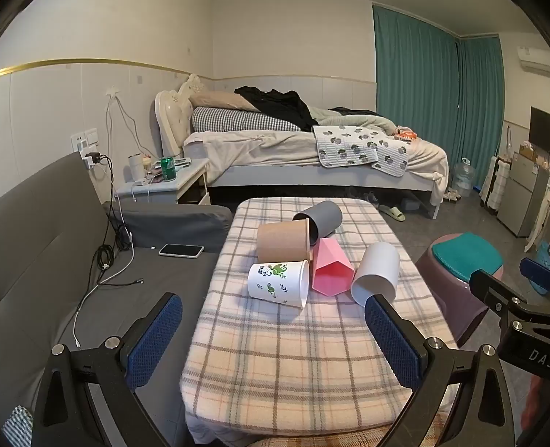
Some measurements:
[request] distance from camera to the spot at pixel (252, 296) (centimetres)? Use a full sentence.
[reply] The spot at pixel (252, 296) is at a depth of 32.2 centimetres.
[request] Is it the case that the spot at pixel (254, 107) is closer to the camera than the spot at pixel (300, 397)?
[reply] No
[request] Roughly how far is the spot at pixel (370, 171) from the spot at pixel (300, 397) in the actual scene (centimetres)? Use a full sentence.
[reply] The spot at pixel (370, 171) and the spot at pixel (300, 397) sit about 145.6 centimetres from each other.
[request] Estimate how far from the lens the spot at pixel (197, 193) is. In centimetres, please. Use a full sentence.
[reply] The camera's distance to the spot at pixel (197, 193) comes out to 134.2 centimetres.
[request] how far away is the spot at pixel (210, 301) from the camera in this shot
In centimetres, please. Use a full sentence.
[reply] Relative to the camera, the spot at pixel (210, 301) sits at a depth of 32.8 centimetres.
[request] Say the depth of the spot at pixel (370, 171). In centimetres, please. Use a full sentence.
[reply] The scene depth at the spot at pixel (370, 171) is 139.6 centimetres.
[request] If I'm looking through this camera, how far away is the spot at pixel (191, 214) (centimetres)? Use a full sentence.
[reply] The spot at pixel (191, 214) sits 74.6 centimetres from the camera.
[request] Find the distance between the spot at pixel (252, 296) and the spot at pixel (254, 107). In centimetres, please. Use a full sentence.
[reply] Measured in 3D, the distance from the spot at pixel (252, 296) to the spot at pixel (254, 107) is 150.8 centimetres.
